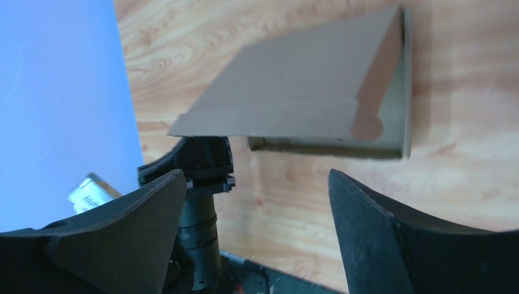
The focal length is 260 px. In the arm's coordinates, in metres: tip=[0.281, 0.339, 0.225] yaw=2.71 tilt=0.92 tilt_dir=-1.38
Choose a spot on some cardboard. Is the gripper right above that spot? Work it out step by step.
Cardboard: at (310, 91)
Where the gripper would land: (360, 135)
Error right in the picture: about 0.004 m
Error up in the picture: about 0.049 m
Picture right, in the arm's axes = (cos(yaw), sin(yaw)) = (cos(2.71), sin(2.71)) = (-0.908, 0.418)
Picture up, in the arm's axes = (-sin(yaw), cos(yaw)) = (-0.418, -0.908)
Move = error right * picture right + error up * picture up = 0.004 * (-0.908, 0.418) + 0.049 * (-0.418, -0.908) = (-0.024, -0.043) m
New position = tip + move = (0.281, 0.339) + (-0.024, -0.043) = (0.257, 0.296) m
Length of the move = sqrt((-0.024)^2 + (-0.043)^2) = 0.049 m
Lined up (within 0.02 m)? 0.049 >= 0.02, so no
